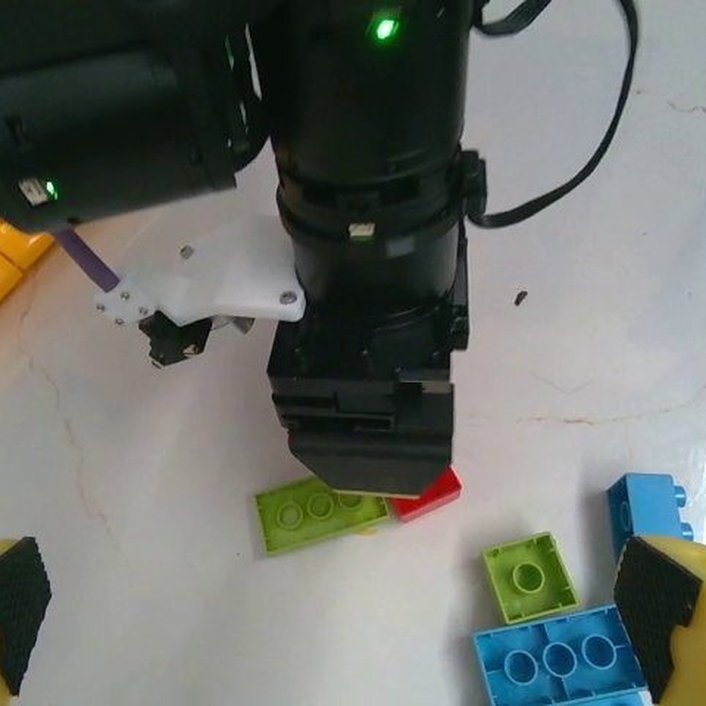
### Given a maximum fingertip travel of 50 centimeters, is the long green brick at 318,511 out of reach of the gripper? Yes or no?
no

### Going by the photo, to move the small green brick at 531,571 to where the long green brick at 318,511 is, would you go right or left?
left

